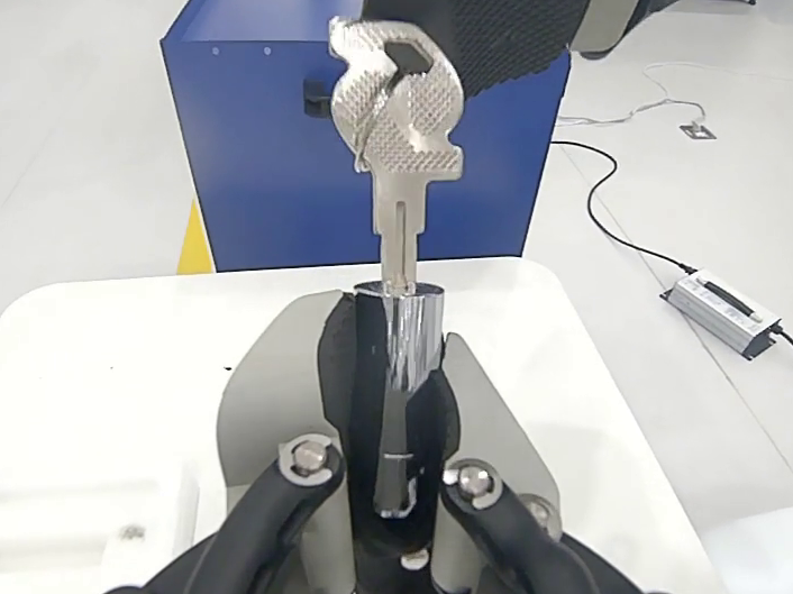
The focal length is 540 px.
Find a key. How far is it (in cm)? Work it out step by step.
Location: (397, 106)
Opposite edges: (395, 23), (403, 295)
Apparent span = √((403 - 395)² + (295 - 23)²) = 272 px
True span ≈ 5.4 cm
Depth = focal length × true span / apparent span = 540 × 5.4 / 272 = 10.7 cm
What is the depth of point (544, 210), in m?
1.870
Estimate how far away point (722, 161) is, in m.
2.187
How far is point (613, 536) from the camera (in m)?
0.406
